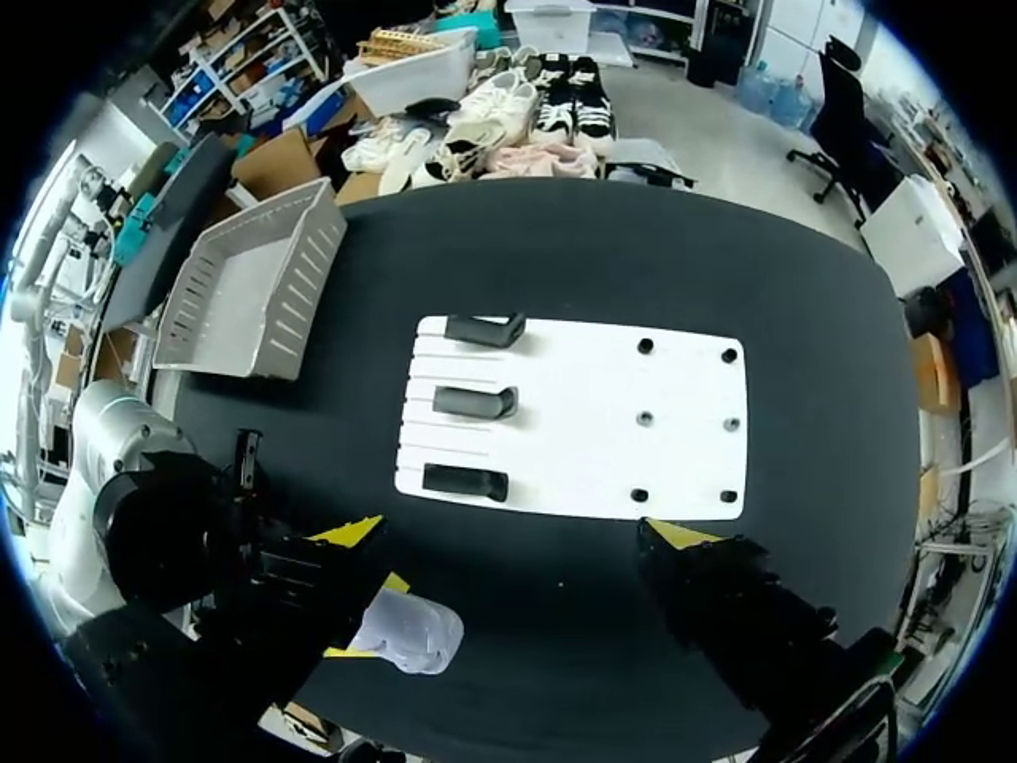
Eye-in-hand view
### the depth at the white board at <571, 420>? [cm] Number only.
26.2

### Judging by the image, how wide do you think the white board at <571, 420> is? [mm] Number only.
159

